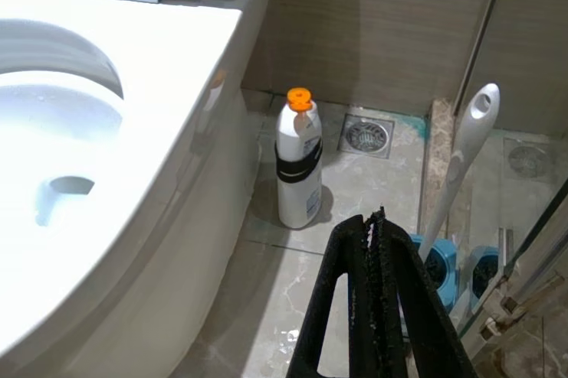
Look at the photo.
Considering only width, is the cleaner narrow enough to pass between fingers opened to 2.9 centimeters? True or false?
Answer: False
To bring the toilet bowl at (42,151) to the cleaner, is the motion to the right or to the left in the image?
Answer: right
